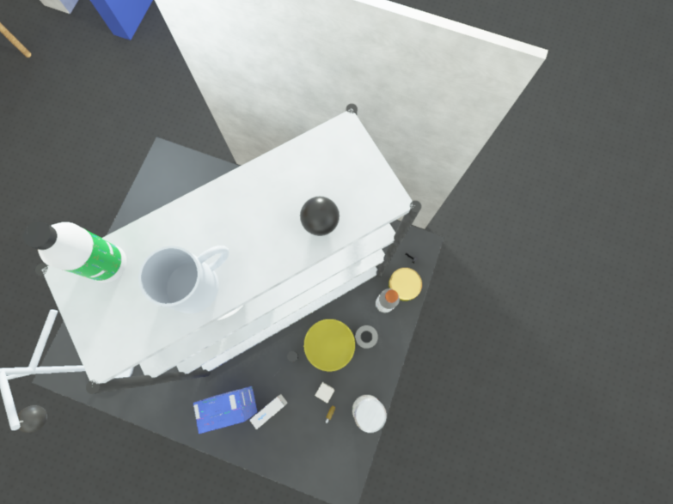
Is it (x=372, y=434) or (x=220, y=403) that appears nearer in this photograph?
(x=220, y=403)

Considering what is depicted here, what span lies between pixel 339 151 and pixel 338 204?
87mm

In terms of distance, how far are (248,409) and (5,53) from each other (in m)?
2.25

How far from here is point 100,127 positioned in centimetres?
205.7

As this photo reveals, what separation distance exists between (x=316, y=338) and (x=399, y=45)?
2.376 ft

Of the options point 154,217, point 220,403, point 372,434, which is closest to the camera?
point 154,217

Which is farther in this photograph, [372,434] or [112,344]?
[372,434]

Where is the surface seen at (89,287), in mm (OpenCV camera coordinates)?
(-352, 50, 627)

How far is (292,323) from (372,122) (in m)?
0.61

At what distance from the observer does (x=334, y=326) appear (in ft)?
3.78

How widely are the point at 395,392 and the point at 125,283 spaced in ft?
4.55

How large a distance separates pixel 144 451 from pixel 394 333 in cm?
121.7

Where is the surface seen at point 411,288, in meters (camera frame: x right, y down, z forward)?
(0.196, 0.097, 1.153)

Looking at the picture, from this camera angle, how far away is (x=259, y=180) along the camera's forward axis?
0.67m

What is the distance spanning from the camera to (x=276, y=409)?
1.04m

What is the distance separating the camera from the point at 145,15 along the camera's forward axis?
220.3 cm

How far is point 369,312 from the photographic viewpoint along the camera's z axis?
117.2cm

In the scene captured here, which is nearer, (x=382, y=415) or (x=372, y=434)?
(x=382, y=415)

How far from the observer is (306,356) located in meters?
1.15

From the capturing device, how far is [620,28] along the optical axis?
7.218 ft

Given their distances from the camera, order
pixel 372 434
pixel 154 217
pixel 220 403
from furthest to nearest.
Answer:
1. pixel 372 434
2. pixel 220 403
3. pixel 154 217

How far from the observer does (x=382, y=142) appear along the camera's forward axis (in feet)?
4.46

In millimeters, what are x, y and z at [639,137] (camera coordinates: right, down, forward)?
(1414, -534, 2061)
